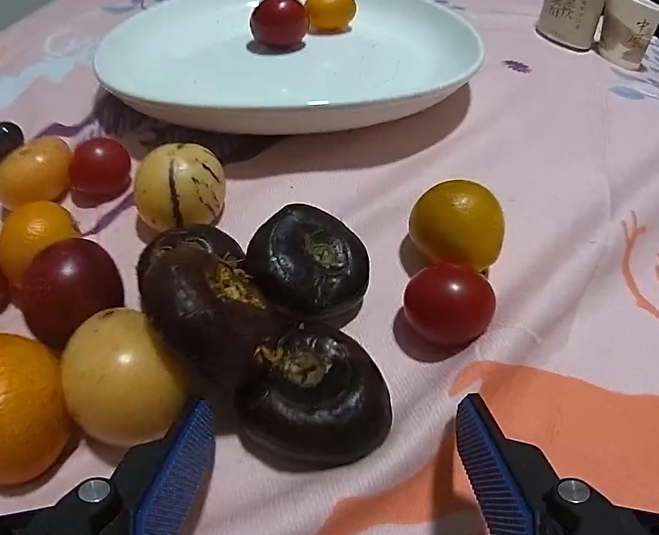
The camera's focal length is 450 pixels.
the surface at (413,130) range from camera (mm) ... 240
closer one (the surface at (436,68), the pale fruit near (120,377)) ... pale fruit near (120,377)
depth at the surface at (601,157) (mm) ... 239
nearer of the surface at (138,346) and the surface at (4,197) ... surface at (138,346)
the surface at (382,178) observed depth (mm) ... 210
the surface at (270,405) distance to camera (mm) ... 116
